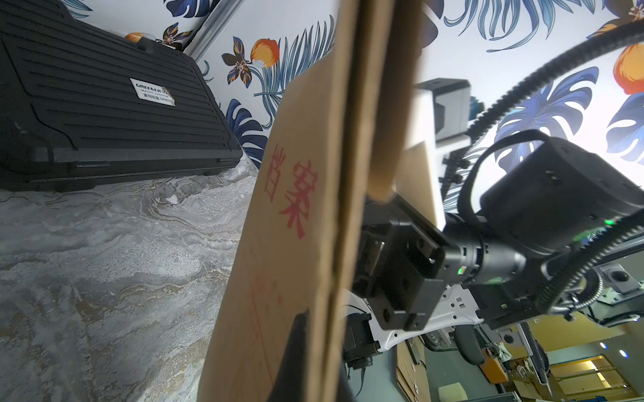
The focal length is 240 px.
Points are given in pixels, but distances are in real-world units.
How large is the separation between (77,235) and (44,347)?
0.119 m

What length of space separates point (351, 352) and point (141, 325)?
14.41 inches

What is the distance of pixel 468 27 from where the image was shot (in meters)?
0.541

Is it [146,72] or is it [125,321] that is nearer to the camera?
[125,321]

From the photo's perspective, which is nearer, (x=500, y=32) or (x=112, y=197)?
(x=112, y=197)

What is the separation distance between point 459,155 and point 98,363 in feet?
1.347

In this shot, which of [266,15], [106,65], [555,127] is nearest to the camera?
[106,65]

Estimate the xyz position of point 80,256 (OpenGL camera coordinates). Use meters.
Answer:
(-0.301, -0.066, -0.289)

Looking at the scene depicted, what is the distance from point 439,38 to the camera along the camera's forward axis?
56.1 centimetres

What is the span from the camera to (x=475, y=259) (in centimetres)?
18.7

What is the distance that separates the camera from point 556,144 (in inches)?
6.59

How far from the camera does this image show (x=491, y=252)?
0.625ft

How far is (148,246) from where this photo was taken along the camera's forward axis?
359 mm

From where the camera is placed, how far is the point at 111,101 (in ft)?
1.097

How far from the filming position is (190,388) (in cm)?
32.6

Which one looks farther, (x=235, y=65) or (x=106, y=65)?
(x=235, y=65)

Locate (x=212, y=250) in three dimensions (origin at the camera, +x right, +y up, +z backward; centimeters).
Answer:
(-20.9, -8.8, -45.1)

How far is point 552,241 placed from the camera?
0.571ft

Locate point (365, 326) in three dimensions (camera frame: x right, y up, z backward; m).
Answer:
(0.086, -0.236, -0.493)

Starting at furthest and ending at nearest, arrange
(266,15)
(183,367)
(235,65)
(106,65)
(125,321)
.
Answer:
(235,65), (266,15), (106,65), (183,367), (125,321)

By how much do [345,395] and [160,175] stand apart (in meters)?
0.451

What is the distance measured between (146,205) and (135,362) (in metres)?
0.211

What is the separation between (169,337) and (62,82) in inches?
13.56
